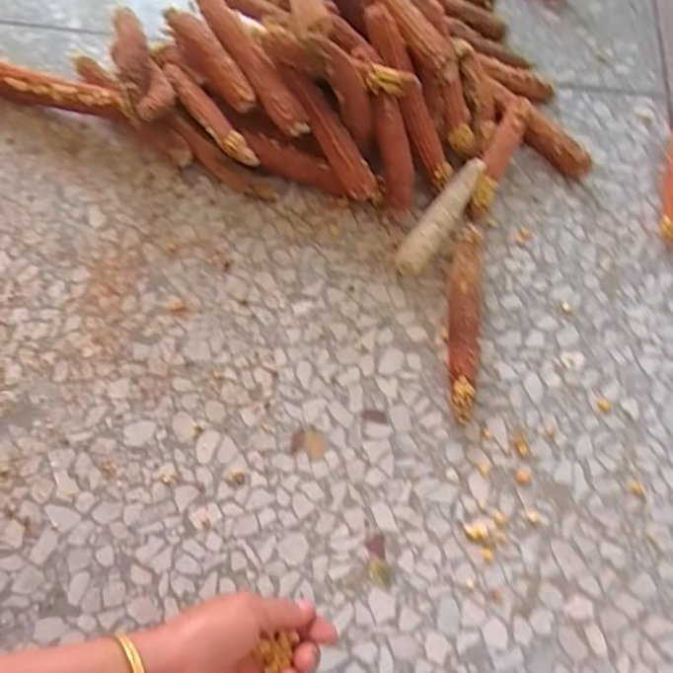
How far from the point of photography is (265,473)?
19.17 inches

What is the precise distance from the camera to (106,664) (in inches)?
12.35

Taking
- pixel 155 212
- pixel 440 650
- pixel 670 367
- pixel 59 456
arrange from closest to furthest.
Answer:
pixel 440 650 < pixel 59 456 < pixel 670 367 < pixel 155 212

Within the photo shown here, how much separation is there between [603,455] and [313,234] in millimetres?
352

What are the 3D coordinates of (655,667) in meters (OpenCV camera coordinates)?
(0.248, 0.257, 0.437)

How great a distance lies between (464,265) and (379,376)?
137 mm

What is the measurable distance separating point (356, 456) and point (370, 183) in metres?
0.27

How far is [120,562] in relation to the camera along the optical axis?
0.46m

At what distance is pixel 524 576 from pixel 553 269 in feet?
0.99

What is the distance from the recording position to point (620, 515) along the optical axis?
483mm

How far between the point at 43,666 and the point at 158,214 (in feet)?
1.42

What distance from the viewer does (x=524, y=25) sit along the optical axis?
0.73 metres

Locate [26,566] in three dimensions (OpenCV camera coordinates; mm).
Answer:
(-250, 186, 453)

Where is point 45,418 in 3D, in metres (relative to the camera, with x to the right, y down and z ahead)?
(-0.260, 0.074, 0.503)

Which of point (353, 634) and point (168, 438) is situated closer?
point (353, 634)

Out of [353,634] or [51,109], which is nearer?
[353,634]

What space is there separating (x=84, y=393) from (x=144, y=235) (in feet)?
0.58

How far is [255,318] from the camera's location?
0.55 m

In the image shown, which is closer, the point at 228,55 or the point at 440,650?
the point at 440,650

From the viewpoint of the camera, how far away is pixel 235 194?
23.99 inches

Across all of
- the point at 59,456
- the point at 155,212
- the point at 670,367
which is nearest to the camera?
the point at 59,456

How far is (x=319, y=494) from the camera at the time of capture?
1.573 feet

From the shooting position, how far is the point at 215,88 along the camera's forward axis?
60.5cm
